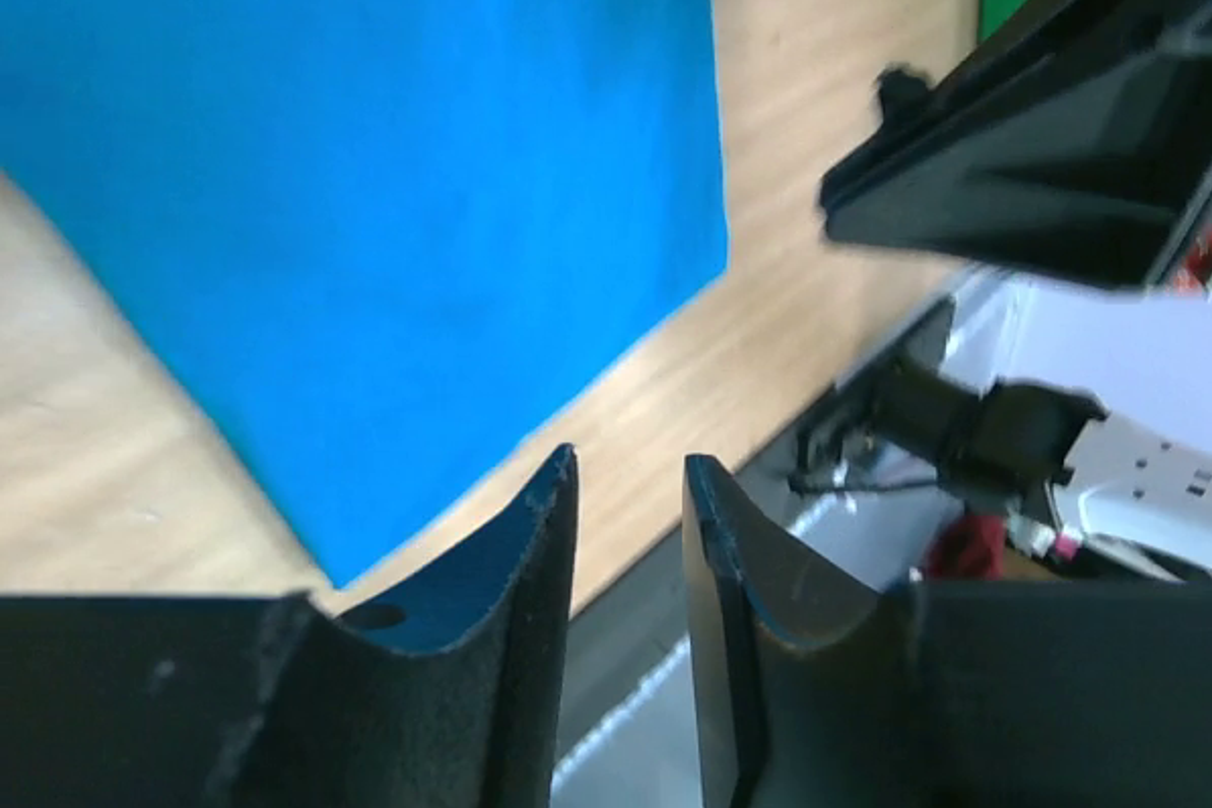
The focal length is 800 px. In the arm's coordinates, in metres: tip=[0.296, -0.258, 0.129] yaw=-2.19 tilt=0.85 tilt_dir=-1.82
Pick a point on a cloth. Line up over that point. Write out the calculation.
Cloth: pixel (368, 130)
Where the gripper would land: (332, 266)
Error right in the picture ~ 0.017 m
Error up in the picture ~ 0.033 m
Picture right, in the arm's axes = (cos(yaw), sin(yaw)) = (cos(-2.19), sin(-2.19)) = (-0.580, -0.814)
Picture up, in the arm's axes = (-sin(yaw), cos(yaw)) = (0.814, -0.580)
Move = error right * picture right + error up * picture up = 0.017 * (-0.580, -0.814) + 0.033 * (0.814, -0.580) = (0.017, -0.033) m
Goal = tip + move = (0.296, -0.258) + (0.017, -0.033) = (0.313, -0.291) m
Length of the move = sqrt(0.017**2 + (-0.033)**2) = 0.037 m
Lined up before the move (within 0.02 m)? 0.037 >= 0.02, so no
